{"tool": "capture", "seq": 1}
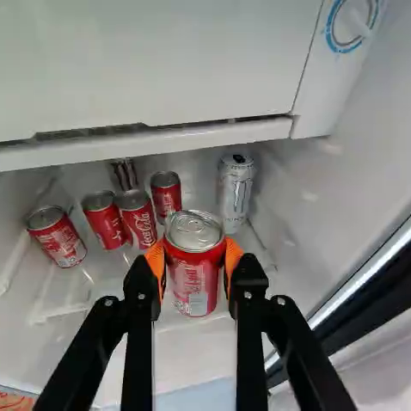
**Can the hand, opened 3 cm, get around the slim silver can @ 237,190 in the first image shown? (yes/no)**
No

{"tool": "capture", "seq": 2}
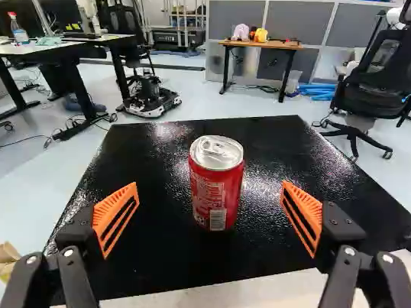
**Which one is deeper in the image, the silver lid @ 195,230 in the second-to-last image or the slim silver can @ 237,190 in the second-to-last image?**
The slim silver can

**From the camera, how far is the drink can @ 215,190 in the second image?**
18 cm

